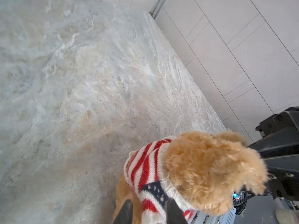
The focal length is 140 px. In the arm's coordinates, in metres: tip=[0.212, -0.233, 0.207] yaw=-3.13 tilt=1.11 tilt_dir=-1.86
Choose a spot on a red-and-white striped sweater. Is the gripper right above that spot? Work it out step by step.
Red-and-white striped sweater: pixel (146, 166)
Spot straight below the gripper: (87, 214)
Error right in the picture ≈ 0.029 m
Error up in the picture ≈ 0.044 m
Picture right, in the arm's axes = (cos(yaw), sin(yaw)) = (cos(-3.13), sin(-3.13)) = (-1.000, -0.012)
Picture up, in the arm's axes = (-sin(yaw), cos(yaw)) = (0.012, -1.000)
Move = error right · picture right + error up · picture up = 0.029 · (-1.000, -0.012) + 0.044 · (0.012, -1.000) = (-0.028, -0.044) m
Goal = tip + move = (0.212, -0.233) + (-0.028, -0.044) = (0.184, -0.277) m
Length of the move = √((-0.028)² + (-0.044)²) = 0.052 m
Lined up (within 0.02 m)? 0.052 ≥ 0.02, so no
